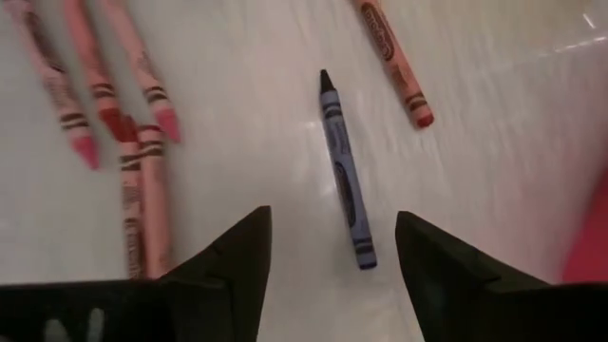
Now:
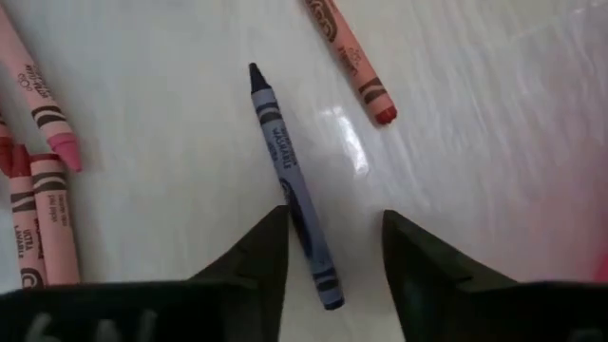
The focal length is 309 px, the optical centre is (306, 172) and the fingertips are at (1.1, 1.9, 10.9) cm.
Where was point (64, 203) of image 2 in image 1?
[162, 167]
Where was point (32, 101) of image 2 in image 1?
[146, 81]
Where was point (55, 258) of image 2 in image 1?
[153, 212]
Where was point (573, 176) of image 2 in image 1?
[557, 180]
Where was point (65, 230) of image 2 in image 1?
[162, 189]
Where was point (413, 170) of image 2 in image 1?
[442, 167]
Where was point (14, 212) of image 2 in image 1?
[122, 171]
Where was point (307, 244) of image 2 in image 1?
[352, 215]
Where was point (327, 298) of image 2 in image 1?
[362, 260]
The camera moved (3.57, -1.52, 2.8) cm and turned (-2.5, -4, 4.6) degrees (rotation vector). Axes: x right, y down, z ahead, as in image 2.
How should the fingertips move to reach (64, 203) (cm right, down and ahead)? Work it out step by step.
Match in image 1: (162, 167)
Lens distortion: small
With the camera's turn undone = (162, 167) rotated by (2.5, 4, -4.6) degrees = (187, 164)
Disparity in x = 187 - 64 = 123 px
Pixels from centre = 187 - 306 = -119 px
Depth = (focal length × move right - pixels from centre × move ahead) / disparity = (309 × 3.57 - (-119) × 2.8) / 123 = (1103.13 - (-333.2)) / 123 = 1436.33 / 123 = 11.7 cm
Right of the camera ≈ -9.4 cm
Down from the camera ≈ 1.2 cm
Offset = (right, down, depth) - fingertips = (-9.4, 1.2, 11.7) - (1.1, 1.9, 10.9) = (-10.5, -0.7, 0.8) cm
Would closing now pinch that exact spot? no
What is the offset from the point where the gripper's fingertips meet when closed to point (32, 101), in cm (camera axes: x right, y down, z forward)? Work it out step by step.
Match in image 1: (146, 81)
Lens distortion: small
With the camera's turn undone = (146, 81) rotated by (2.5, 4, -4.6) degrees = (164, 82)
Disparity in x = 164 - 32 = 132 px
Pixels from centre = 164 - 306 = -142 px
Depth = (focal length × move right - pixels from centre × move ahead) / disparity = (309 × 3.57 - (-142) × 2.8) / 132 = (1103.13 - (-397.6)) / 132 = 1500.73 / 132 = 11.4 cm
Right of the camera ≈ -10.3 cm
Down from the camera ≈ -2.7 cm
Offset = (right, down, depth) - fingertips = (-10.3, -2.7, 11.4) - (1.1, 1.9, 10.9) = (-11.4, -4.6, 0.5) cm
Would closing now pinch that exact spot? no
